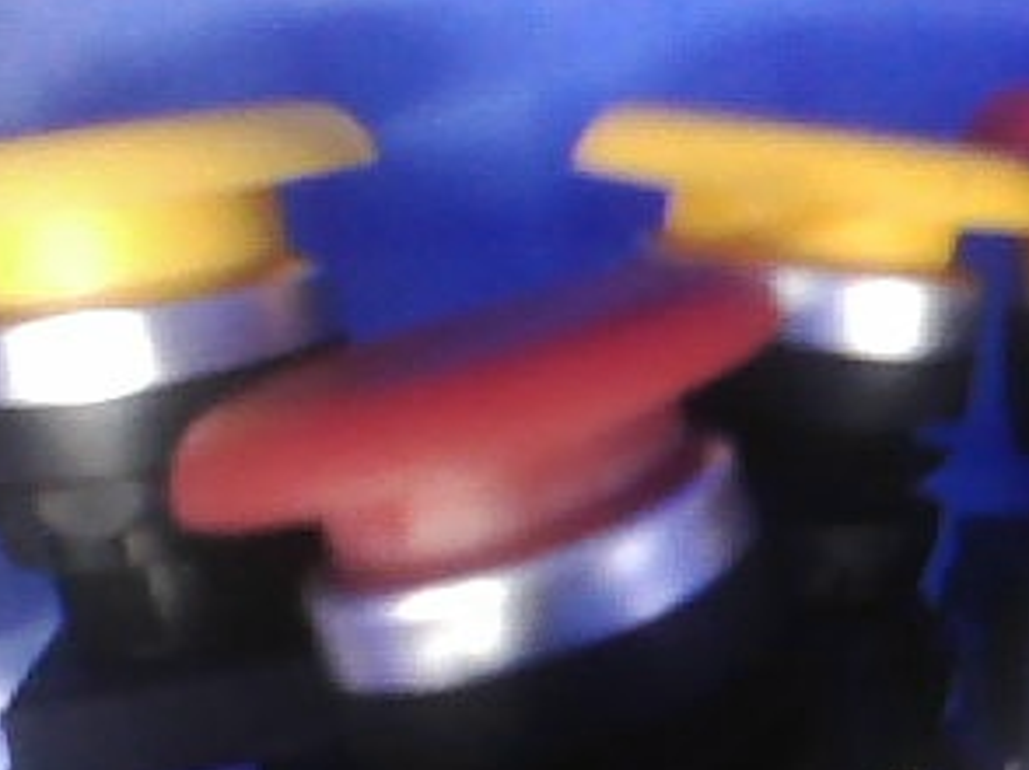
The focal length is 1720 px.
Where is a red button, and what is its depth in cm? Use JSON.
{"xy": [463, 446], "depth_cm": 9.2}
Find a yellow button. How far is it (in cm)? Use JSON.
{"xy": [757, 187], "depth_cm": 11.7}
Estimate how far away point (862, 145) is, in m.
0.114
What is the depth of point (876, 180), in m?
0.114
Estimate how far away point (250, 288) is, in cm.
11.1
